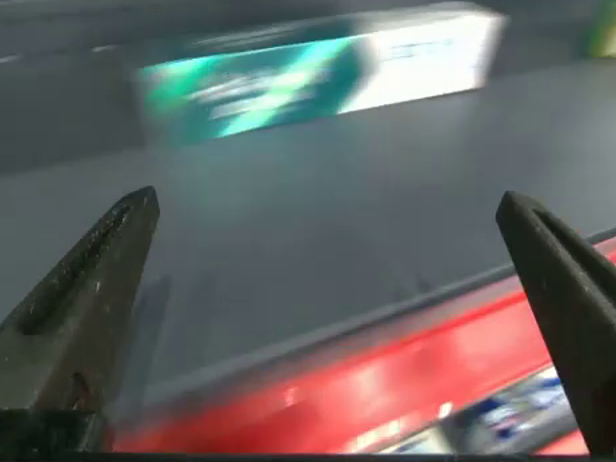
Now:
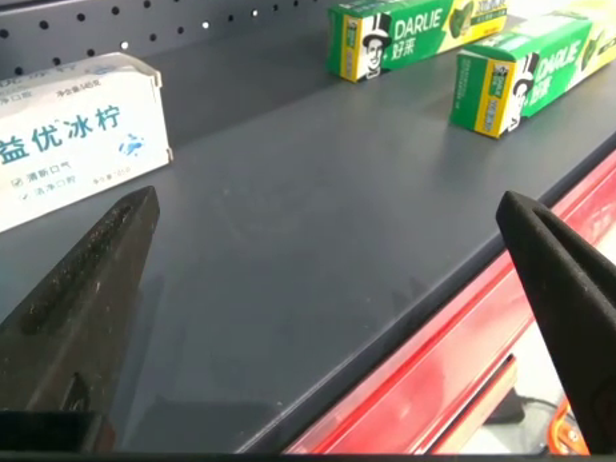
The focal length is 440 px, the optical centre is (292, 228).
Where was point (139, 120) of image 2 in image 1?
[469, 50]
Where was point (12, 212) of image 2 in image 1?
[378, 96]
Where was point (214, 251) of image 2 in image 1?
[519, 143]
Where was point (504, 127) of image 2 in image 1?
out of view
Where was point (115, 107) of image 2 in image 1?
[466, 36]
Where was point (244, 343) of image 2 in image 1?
[555, 195]
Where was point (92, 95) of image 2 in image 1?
[454, 24]
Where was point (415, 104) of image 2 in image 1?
out of view
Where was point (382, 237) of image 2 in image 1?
out of view
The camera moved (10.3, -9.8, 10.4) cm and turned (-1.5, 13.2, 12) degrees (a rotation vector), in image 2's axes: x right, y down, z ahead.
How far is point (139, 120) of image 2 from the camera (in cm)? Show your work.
Match in image 1: (469, 50)
Lens distortion: small
With the camera's turn undone = (469, 50) rotated by (1.5, -13.2, -12) degrees = (322, 25)
Disparity in x = 322 - 139 = 183 px
Pixels from centre = 322 - 292 = 30 px
Depth = (focal length * move right - pixels from centre * move ahead) / disparity = (440 * 10.3 - 30 * 10.4) / 183 = (4532 - 312) / 183 = 4220 / 183 = 23.1 cm
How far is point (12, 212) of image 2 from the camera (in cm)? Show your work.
Match in image 1: (378, 96)
Lens distortion: small
With the camera's turn undone = (378, 96) rotated by (1.5, -13.2, -12) degrees = (246, 80)
Disparity in x = 246 - 12 = 234 px
Pixels from centre = 246 - 292 = -46 px
Depth = (focal length * move right - pixels from centre * move ahead) / disparity = (440 * 10.3 - (-46) * 10.4) / 234 = (4532 - (-478.4)) / 234 = 5010.4 / 234 = 21.4 cm
